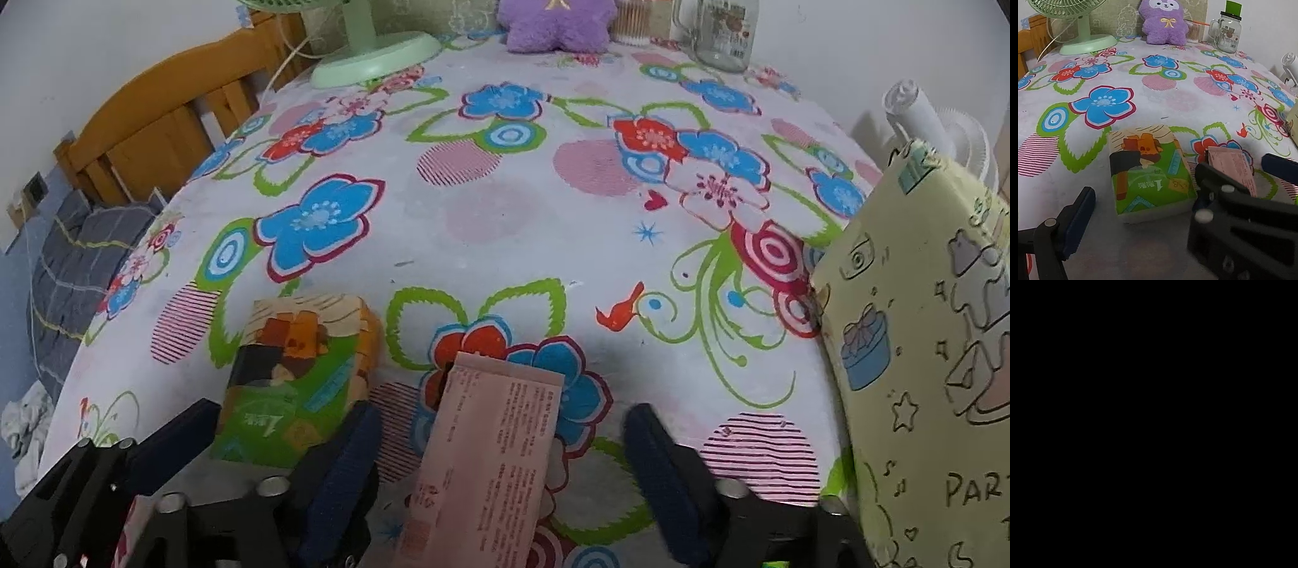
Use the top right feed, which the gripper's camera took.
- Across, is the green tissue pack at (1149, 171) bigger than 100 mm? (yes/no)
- No.
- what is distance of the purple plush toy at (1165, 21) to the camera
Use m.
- About 0.361 m.
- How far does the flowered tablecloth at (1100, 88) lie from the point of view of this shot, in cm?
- About 22.8 cm.
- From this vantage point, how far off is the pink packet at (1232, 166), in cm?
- About 13.0 cm.
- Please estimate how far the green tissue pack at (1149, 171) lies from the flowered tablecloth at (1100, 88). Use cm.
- About 16.8 cm.
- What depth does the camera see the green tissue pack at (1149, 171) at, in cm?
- About 11.2 cm.
